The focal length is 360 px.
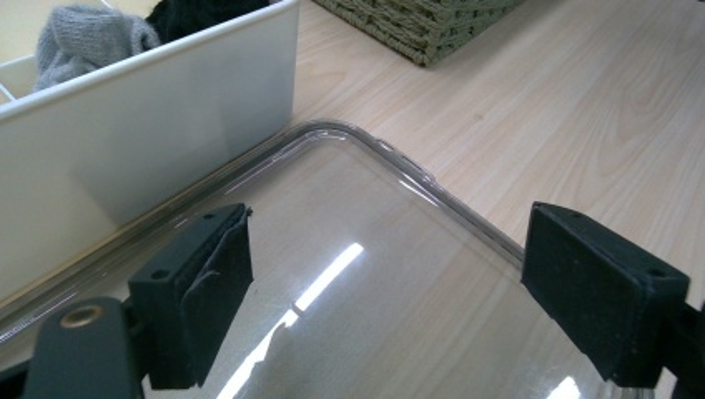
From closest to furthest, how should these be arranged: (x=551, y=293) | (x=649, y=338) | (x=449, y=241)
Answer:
(x=649, y=338) < (x=551, y=293) < (x=449, y=241)

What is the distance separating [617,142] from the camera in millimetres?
234

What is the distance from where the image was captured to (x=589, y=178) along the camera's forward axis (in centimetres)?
21.2

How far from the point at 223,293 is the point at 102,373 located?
0.032 m

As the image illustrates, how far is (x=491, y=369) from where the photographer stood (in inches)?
5.65

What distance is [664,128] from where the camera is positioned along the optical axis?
0.816 feet

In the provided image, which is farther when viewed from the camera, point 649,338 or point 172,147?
point 172,147

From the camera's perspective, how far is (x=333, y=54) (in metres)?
0.252

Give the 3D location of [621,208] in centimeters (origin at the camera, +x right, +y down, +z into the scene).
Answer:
(15.3, 0.6, 20.3)

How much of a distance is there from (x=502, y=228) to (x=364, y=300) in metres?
0.083

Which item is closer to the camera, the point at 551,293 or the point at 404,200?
the point at 551,293

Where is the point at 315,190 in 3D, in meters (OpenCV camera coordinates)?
(-0.018, -0.004, 0.183)

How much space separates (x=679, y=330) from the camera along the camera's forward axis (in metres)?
0.061

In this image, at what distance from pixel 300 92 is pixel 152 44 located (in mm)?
105

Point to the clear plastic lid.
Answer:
(399, 250)

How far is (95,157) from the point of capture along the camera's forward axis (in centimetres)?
12.1

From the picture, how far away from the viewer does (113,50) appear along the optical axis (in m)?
0.125

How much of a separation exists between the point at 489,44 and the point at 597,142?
0.366ft
